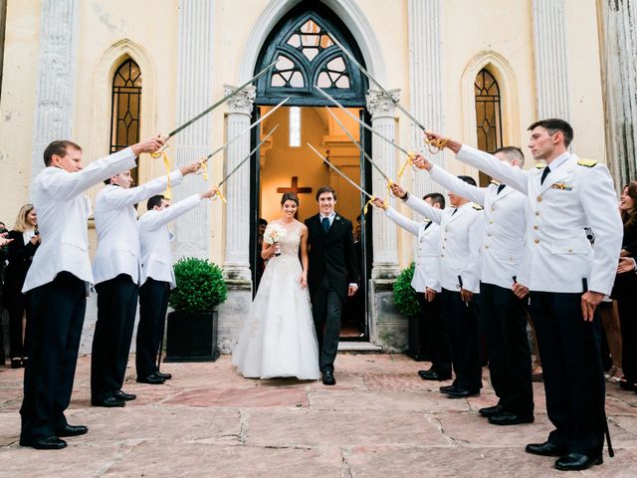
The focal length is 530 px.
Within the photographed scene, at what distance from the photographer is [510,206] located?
14.3ft

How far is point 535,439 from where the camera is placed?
3.75 meters

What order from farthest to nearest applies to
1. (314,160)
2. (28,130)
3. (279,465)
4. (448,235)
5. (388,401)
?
(314,160) → (28,130) → (448,235) → (388,401) → (279,465)

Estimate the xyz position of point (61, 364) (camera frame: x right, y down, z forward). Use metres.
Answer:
(-1.82, 0.89, 3.77)

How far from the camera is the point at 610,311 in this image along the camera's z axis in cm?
631

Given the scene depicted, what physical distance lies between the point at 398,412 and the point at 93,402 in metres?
2.73

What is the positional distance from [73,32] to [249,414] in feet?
23.9

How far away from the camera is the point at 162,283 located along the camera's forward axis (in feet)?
20.6

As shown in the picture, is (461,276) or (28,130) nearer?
(461,276)

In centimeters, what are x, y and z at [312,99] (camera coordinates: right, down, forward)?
(-11, -241, 920)

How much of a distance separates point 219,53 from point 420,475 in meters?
7.75

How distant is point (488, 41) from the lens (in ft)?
30.4

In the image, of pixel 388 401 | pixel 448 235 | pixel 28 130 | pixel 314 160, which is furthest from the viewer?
pixel 314 160

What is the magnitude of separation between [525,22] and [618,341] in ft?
19.2

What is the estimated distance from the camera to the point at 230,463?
313 centimetres

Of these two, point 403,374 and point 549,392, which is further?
point 403,374

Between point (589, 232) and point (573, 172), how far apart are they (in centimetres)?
40

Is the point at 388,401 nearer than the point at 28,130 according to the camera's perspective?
Yes

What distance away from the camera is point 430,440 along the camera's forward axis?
368 cm

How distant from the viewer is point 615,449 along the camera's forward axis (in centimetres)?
351

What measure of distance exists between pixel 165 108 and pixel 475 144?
523 cm

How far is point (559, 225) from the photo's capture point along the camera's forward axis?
135 inches

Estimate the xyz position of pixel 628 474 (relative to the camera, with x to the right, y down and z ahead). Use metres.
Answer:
(1.76, 1.33, 3.02)
